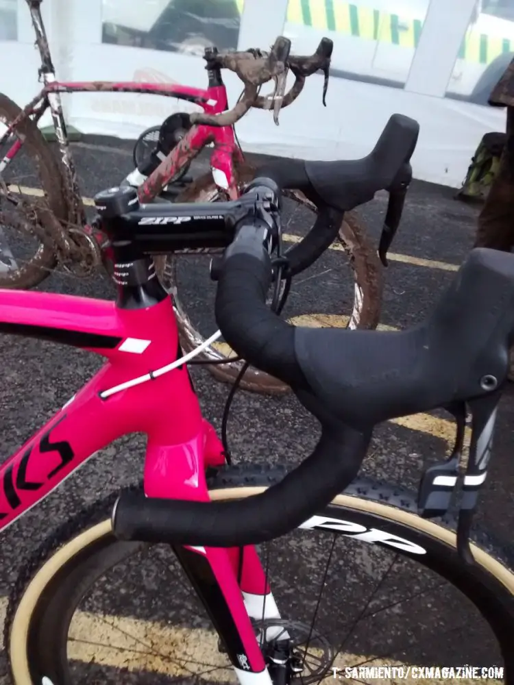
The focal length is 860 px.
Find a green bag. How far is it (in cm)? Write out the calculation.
Position in the image: (482, 168)
Opposite edges: (468, 201), (498, 133)
Size in pixels = √((498 - 468)² + (201 - 133)²) = 74 px
Real size ≈ 37.8 cm
Depth = focal length · real size / size in pixels = 860 · 37.8 / 74 = 439.3 cm
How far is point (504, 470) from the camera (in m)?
2.321
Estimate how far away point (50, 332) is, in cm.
134.2
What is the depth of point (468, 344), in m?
1.029
